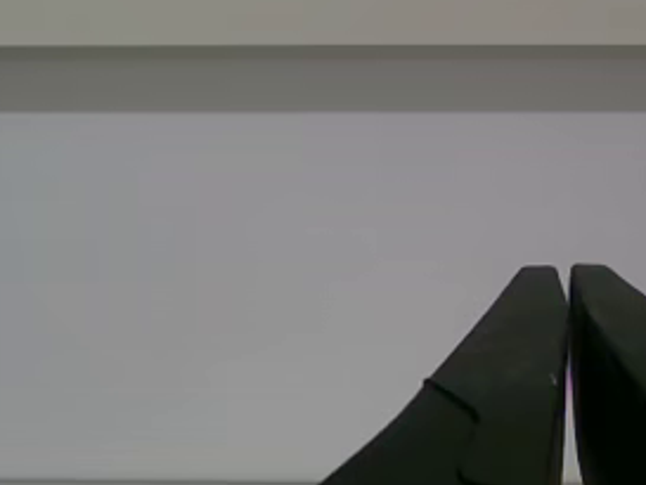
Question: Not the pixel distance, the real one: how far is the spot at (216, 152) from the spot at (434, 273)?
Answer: Approximately 0.139 m.

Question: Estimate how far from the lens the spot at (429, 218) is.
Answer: Approximately 0.521 m.

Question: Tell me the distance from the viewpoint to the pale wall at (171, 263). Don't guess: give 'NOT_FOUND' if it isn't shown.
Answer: Approximately 0.552 m.

